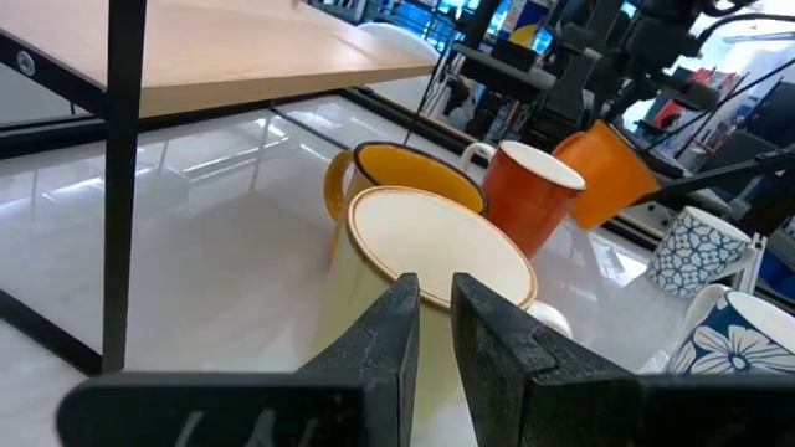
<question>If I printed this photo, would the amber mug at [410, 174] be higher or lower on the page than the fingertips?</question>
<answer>Higher</answer>
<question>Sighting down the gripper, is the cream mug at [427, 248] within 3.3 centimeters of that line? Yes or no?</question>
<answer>Yes</answer>
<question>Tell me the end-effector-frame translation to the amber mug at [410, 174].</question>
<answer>0.2 centimeters left; 2.3 centimeters down; 25.9 centimeters forward</answer>
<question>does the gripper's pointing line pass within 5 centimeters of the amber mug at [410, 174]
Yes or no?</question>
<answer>Yes</answer>
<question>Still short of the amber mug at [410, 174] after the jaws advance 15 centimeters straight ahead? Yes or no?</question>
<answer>Yes</answer>
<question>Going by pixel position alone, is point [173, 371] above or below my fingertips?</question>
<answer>Below</answer>
